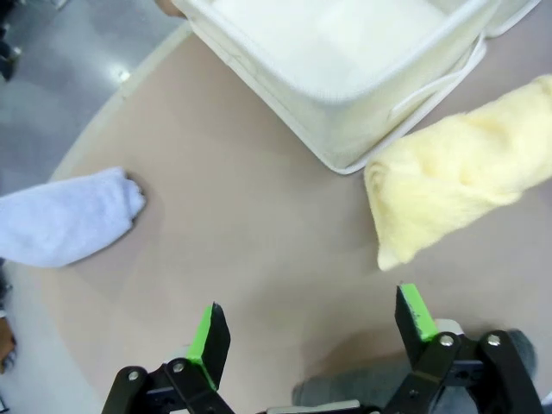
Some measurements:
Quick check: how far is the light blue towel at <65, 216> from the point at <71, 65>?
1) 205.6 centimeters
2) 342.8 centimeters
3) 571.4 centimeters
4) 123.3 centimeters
1
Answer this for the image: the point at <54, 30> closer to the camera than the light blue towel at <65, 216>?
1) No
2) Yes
1
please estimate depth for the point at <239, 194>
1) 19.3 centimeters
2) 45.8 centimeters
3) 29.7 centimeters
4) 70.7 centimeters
3
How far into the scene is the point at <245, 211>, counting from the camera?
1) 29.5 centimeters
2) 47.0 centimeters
1
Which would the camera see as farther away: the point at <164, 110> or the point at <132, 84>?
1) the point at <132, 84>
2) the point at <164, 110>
1
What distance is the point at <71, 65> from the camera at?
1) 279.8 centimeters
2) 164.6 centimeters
2
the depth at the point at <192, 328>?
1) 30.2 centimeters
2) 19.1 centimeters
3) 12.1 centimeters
1
